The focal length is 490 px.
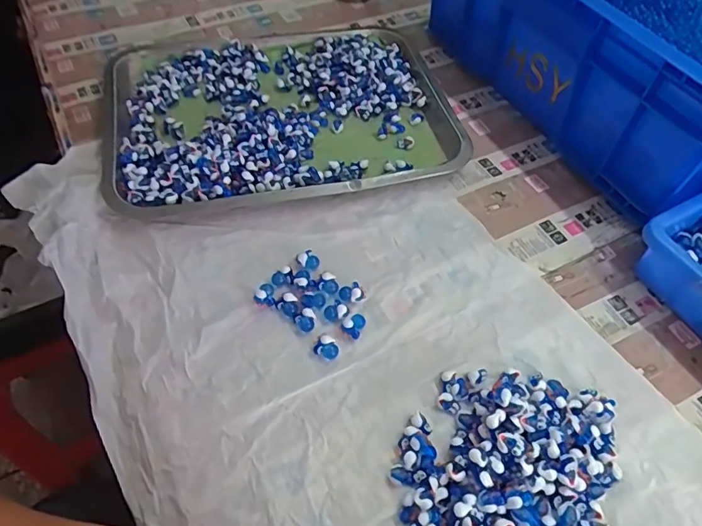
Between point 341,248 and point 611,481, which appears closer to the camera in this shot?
point 611,481

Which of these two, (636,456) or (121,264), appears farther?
(121,264)

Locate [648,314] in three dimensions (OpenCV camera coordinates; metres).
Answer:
(0.251, 0.044, 0.413)

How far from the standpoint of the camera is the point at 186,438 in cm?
33.7

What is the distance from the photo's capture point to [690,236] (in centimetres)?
41.9

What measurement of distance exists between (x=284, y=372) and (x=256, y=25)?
559 mm

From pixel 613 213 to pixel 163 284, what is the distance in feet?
1.376

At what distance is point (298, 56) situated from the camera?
23.79 inches

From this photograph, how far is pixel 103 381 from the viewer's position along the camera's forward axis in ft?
1.197

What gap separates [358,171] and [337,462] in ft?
0.899

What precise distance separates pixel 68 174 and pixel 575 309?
46.9 cm

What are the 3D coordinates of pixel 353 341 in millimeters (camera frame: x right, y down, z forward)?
(2, 62, 387)

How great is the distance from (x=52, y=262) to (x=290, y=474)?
25.8 cm

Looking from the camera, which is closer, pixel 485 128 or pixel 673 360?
pixel 673 360

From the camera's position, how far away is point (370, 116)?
54.9cm

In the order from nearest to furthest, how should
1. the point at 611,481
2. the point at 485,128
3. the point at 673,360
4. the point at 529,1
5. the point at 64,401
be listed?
the point at 611,481
the point at 673,360
the point at 529,1
the point at 485,128
the point at 64,401

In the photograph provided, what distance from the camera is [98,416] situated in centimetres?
35.7

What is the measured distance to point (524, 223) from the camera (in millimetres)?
467

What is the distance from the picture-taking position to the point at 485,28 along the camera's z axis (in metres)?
0.552

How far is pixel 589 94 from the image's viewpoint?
0.471 m

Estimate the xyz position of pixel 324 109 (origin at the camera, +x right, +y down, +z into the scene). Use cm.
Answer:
(-2.9, -17.0, 54.2)

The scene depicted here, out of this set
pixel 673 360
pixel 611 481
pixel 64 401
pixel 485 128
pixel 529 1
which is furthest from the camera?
pixel 64 401

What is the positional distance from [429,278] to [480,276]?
0.045 meters
